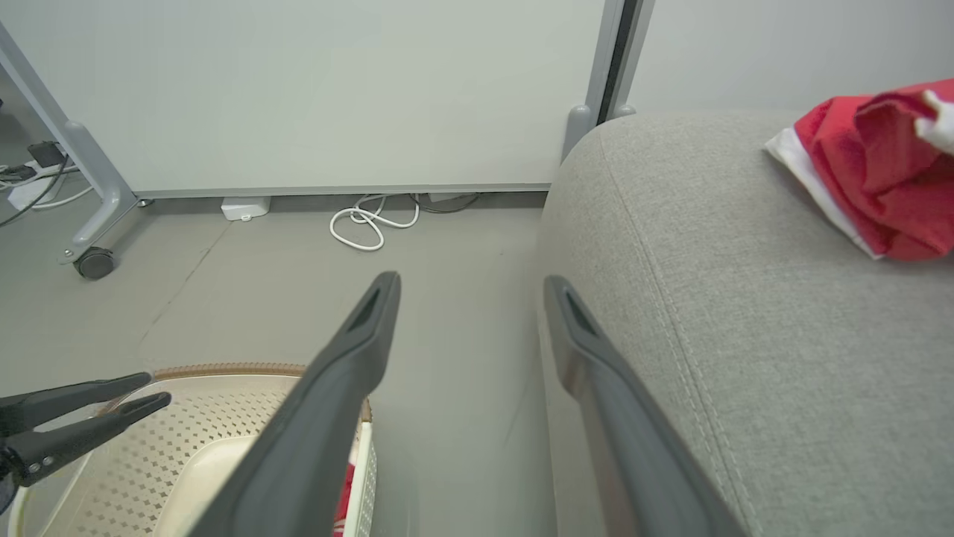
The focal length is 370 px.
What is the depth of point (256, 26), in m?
0.545
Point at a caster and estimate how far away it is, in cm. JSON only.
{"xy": [95, 262], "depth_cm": 66.9}
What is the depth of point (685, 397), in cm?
18.0
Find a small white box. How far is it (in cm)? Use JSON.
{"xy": [247, 206], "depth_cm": 79.7}
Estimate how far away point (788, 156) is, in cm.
24.6
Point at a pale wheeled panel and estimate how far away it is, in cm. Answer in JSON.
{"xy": [336, 90], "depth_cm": 61.8}
